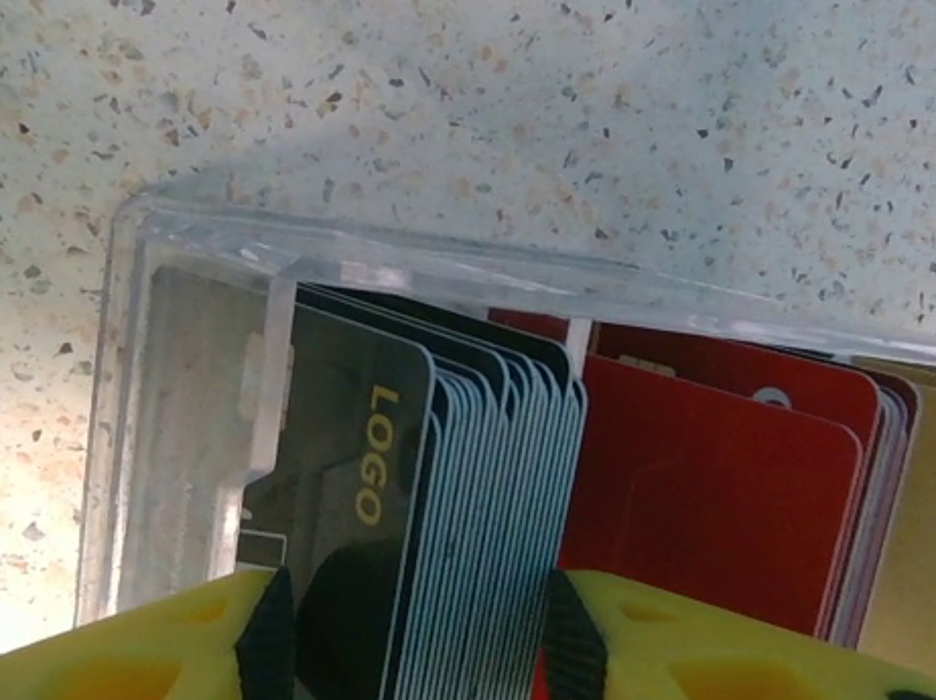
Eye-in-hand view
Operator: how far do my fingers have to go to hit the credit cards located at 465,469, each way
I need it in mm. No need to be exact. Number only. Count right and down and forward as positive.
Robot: (5, -22, -2)
